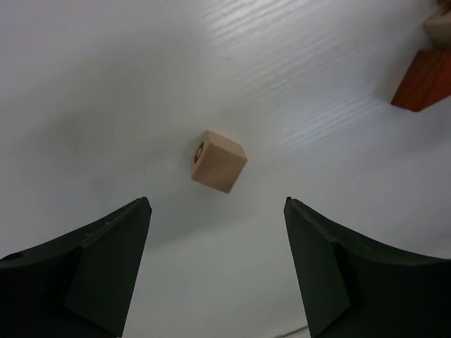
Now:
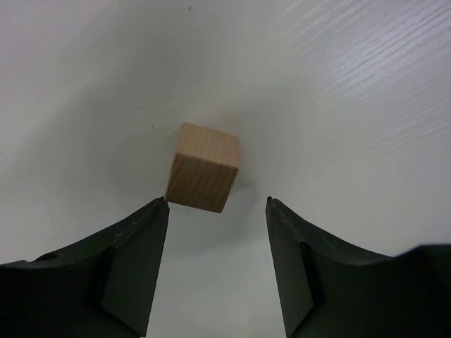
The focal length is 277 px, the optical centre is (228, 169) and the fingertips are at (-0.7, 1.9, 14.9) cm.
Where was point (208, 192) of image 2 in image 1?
[223, 176]
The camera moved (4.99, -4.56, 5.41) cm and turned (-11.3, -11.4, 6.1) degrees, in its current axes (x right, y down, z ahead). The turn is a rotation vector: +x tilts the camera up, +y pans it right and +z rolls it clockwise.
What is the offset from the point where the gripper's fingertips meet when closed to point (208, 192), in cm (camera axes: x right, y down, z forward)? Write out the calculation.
Same point in image 1: (223, 176)
Lens distortion: small
Corrected for the turn = (223, 176) rotated by (11.3, 11.4, -6.1) degrees = (277, 118)
Disparity in y = 118 − 192 = -74 px
Pixels from centre = 118 − 169 = -51 px
Depth = (focal length × move down − pixels from centre × move ahead) ÷ disparity = (277 × (-4.56) − (-51) × 5.41) ÷ (-74) = (-1263.12 − (-275.91)) ÷ (-74) = -987.21 ÷ (-74) = 13.3 cm
Right of the camera = (x − centre x) × depth ÷ focal length = (208 − 228) × 13.3 ÷ 277 = -1.0 cm
Down from the camera = (y − centre y) × depth ÷ focal length = (192 − 169) × 13.3 ÷ 277 = 1.1 cm
From the fingertips = (right, down, depth) − fingertips = (-1.0, 1.1, 13.3) − (-0.7, 1.9, 14.9) = (-0.3, -0.8, -1.6) cm
Between the fingers? maybe
